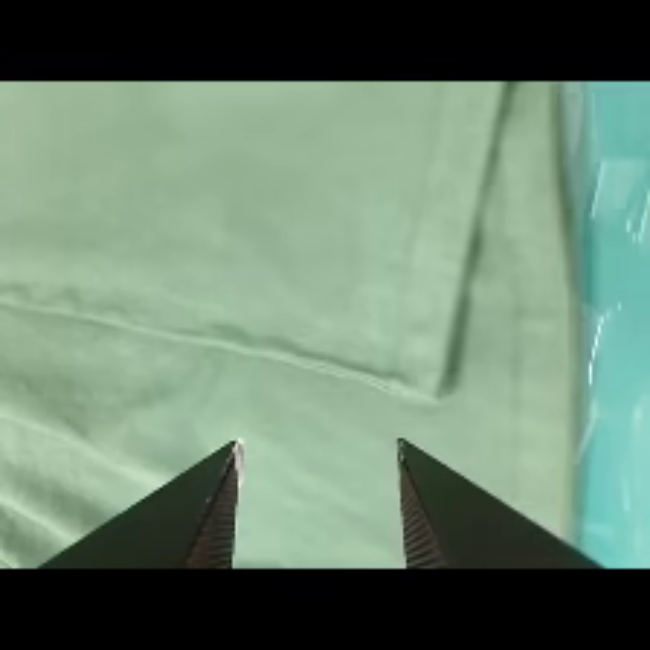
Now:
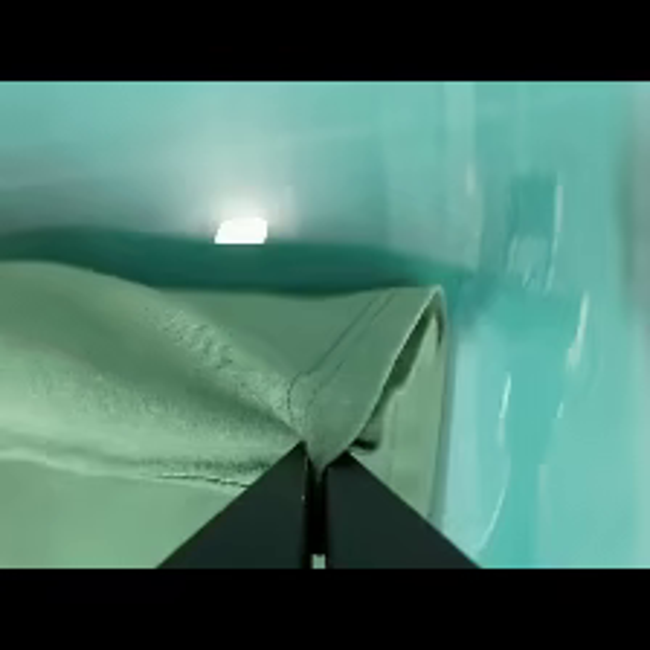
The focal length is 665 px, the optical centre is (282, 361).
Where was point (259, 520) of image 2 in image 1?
on the gripper
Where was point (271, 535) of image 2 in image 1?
on the gripper
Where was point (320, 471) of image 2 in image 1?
on the gripper
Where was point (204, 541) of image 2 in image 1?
on the gripper
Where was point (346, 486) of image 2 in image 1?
on the gripper
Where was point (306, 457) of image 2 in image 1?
on the gripper
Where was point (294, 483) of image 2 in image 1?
on the gripper
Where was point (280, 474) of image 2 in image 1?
on the gripper
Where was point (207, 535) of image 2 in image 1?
on the gripper
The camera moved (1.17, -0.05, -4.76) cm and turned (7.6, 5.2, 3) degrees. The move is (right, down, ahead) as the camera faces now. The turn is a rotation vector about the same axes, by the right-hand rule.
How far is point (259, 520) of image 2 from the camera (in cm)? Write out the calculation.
Same point in image 1: it moves with the camera, so can't triangulate
Estimated depth ~ 12.1 cm
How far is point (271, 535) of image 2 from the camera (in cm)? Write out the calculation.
Same point in image 1: it moves with the camera, so can't triangulate
Estimated depth ~ 11.5 cm
